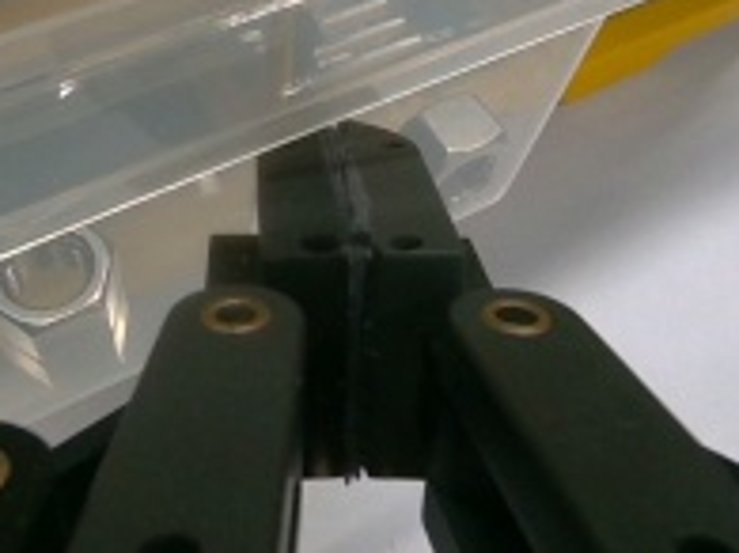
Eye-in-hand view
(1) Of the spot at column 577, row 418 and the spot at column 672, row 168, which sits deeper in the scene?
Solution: the spot at column 672, row 168
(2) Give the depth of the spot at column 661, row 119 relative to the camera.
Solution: 352 mm
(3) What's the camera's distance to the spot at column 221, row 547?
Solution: 56 mm
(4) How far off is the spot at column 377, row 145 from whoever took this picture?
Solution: 133 mm
